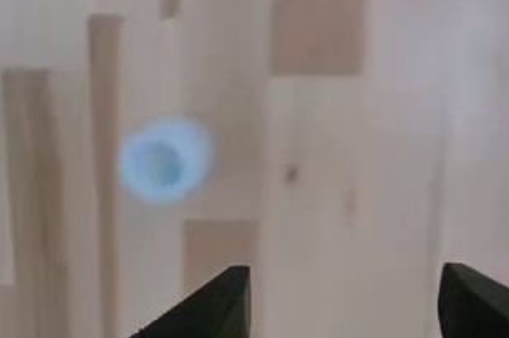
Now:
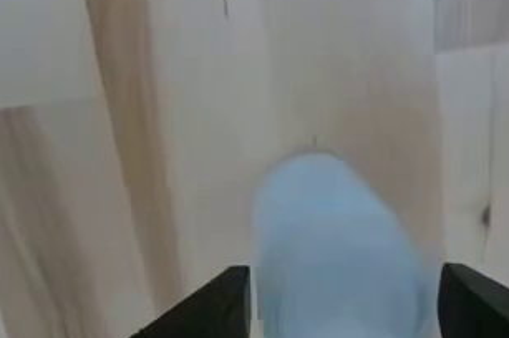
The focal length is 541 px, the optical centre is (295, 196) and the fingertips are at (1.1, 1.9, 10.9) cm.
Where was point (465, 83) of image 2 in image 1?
[285, 98]
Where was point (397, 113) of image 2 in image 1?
[245, 106]
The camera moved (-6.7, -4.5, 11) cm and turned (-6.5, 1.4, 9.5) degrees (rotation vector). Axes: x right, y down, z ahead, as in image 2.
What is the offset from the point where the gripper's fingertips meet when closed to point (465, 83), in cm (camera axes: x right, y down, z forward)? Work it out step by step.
Match in image 1: (285, 98)
Lens distortion: small
With the camera's turn undone = (285, 98) rotated by (6.5, -1.4, -9.5) degrees = (250, 37)
Disparity in x = 250 - 465 = -215 px
Pixels from centre = 250 - 295 = -45 px
Depth = (focal length * move right - pixels from centre * move ahead) / disparity = (541 * (-6.7) - (-45) * 11) / (-215) = (-3624.7 - (-495)) / (-215) = -3129.7 / (-215) = 14.6 cm
Right of the camera = (x - centre x) * depth / focal length = (465 - 295) * 14.6 / 541 = 4.6 cm
Down from the camera = (y - centre y) * depth / focal length = (83 - 196) * 14.6 / 541 = -3.0 cm
From the fingertips = (right, down, depth) - fingertips = (4.6, -3.0, 14.6) - (1.1, 1.9, 10.9) = (3.5, -4.9, 3.7) cm
If I closed now, would that point be between the fingertips? no
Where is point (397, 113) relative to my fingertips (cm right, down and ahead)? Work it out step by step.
Match in image 1: (245, 106)
Lens distortion: small
With the camera's turn undone = (245, 106) rotated by (6.5, -1.4, -9.5) degrees = (211, 52)
Disparity in x = 211 - 397 = -186 px
Pixels from centre = 211 - 295 = -84 px
Depth = (focal length * move right - pixels from centre * move ahead) / disparity = (541 * (-6.7) - (-84) * 11) / (-186) = (-3624.7 - (-924)) / (-186) = -2700.7 / (-186) = 14.5 cm
Right of the camera = (x - centre x) * depth / focal length = (397 - 295) * 14.5 / 541 = 2.7 cm
Down from the camera = (y - centre y) * depth / focal length = (113 - 196) * 14.5 / 541 = -2.2 cm
From the fingertips = (right, down, depth) - fingertips = (2.7, -2.2, 14.5) - (1.1, 1.9, 10.9) = (1.6, -4.1, 3.6) cm
If I closed now, would that point be between the fingertips? no
